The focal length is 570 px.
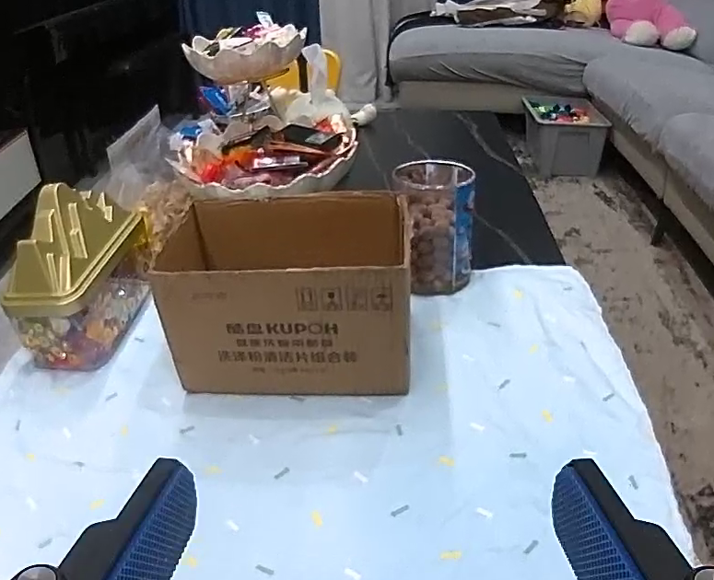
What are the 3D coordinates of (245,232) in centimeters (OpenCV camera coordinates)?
(-12.2, -6.3, 61.3)

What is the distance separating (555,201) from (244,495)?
1.551m

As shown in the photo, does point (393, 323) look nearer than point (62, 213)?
Yes

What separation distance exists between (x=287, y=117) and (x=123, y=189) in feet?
1.327

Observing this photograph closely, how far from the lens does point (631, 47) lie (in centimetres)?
195.3

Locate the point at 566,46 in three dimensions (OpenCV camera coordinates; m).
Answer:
(0.794, -0.942, 1.937)

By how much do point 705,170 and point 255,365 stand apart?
1.080 m

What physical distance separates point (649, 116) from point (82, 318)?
146.1cm

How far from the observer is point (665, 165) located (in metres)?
1.363

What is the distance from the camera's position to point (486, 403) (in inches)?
20.79

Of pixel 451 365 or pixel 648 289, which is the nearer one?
pixel 451 365

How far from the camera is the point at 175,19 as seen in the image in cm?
257.7

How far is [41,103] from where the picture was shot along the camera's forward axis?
1730 mm

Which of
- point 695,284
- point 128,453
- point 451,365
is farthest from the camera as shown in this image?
point 695,284

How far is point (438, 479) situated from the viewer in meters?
0.460

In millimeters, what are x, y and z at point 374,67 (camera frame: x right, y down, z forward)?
(82, -1110, 2685)

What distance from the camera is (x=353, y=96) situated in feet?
9.054

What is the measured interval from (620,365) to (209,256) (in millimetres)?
468

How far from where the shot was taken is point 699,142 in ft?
3.681

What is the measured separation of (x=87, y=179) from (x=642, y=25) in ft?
7.984

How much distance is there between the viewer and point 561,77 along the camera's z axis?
6.306ft

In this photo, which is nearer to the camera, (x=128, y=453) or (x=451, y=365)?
(x=128, y=453)

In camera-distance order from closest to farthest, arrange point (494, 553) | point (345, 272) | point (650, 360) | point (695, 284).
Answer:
point (494, 553)
point (345, 272)
point (650, 360)
point (695, 284)
